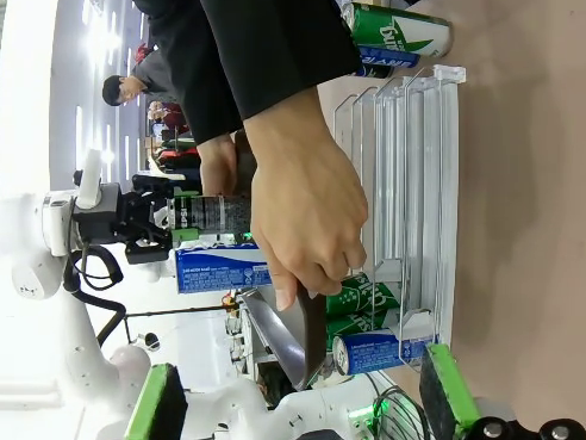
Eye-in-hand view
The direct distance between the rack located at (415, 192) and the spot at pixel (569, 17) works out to 33 cm.
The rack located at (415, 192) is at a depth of 59 cm.
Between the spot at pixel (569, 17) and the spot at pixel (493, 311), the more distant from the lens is the spot at pixel (493, 311).
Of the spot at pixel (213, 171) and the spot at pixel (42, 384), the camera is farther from the spot at pixel (42, 384).
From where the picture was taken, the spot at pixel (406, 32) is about 47 cm away.
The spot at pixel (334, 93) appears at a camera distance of 88 cm.
